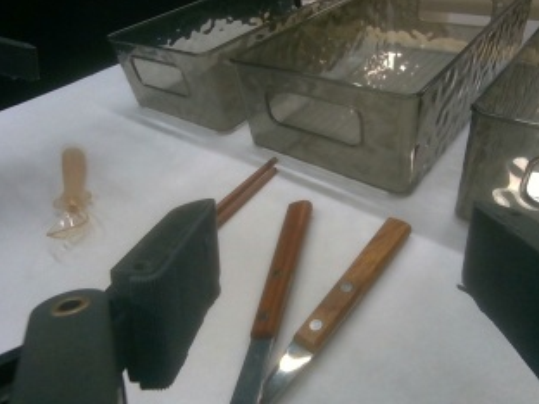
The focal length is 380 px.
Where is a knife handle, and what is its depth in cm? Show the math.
Position in the image: (356, 280)
Opposite edges: (342, 275), (365, 293)
Span in pixels = sqrt((365 - 342)^2 + (293 - 275)^2) = 29 px
Real span: about 1.5 cm
Depth = focal length * real span / span in pixels = 380 * 1.5 / 29 = 19.7 cm
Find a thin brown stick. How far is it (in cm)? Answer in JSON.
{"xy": [235, 201], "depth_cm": 27.4}
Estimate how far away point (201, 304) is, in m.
0.088
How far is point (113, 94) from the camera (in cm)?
45.3
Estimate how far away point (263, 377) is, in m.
0.168
